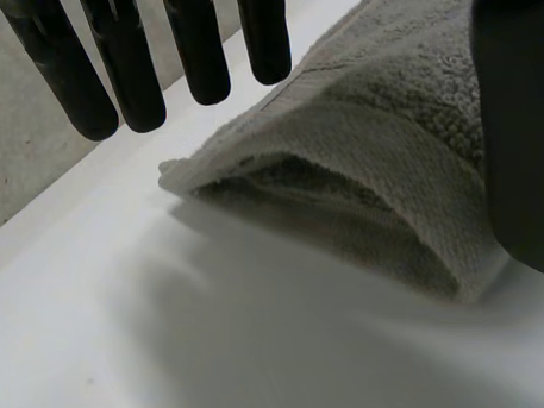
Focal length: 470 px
point (162, 39) z-depth	22 in
point (237, 29) z-depth	24 in
point (7, 239) z-depth	17 in
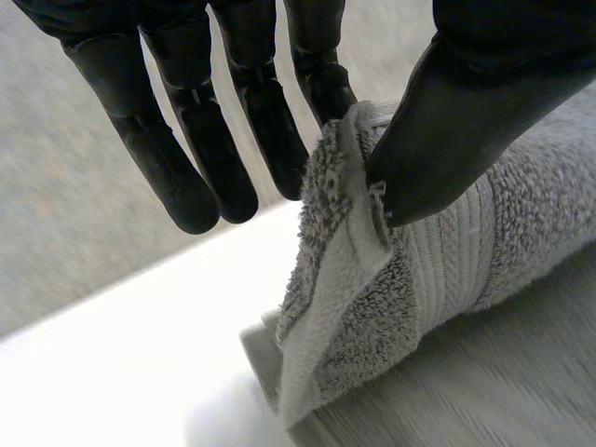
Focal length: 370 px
point (173, 257) z-depth	24 in
point (101, 130) z-depth	21 in
point (165, 230) z-depth	23 in
